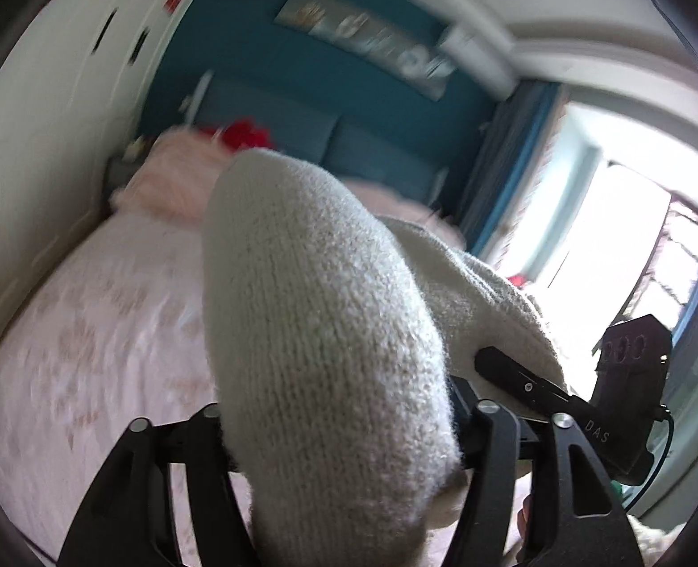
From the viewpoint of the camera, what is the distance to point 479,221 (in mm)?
2041

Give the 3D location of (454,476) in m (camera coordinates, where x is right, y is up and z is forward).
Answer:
(0.030, -0.055, 0.061)

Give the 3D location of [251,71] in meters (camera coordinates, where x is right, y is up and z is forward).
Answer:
(-0.602, 1.322, 1.259)

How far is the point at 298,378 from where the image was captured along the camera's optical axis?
2.36 inches

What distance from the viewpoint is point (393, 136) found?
5.876 feet

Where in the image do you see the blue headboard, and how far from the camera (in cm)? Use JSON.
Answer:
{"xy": [349, 144], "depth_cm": 170.9}

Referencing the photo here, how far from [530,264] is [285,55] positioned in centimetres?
276.9

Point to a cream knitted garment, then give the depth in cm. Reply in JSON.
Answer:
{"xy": [322, 332], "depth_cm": 6.4}

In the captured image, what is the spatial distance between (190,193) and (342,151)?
1.215m

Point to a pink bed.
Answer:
(103,350)

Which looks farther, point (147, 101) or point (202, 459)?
point (147, 101)

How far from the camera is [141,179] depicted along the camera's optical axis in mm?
720

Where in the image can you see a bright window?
(617, 242)

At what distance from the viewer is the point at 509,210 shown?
1949mm

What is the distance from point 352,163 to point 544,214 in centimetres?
183.8

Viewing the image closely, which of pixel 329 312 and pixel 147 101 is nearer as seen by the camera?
pixel 329 312

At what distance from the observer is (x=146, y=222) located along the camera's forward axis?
66.7 centimetres

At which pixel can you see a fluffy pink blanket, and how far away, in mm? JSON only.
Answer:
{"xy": [179, 181], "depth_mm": 757}

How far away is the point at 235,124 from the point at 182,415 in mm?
1314

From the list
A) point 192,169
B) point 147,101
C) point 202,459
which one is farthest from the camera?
point 147,101

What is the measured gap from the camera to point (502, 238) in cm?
202.5

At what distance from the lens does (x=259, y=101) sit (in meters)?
1.372
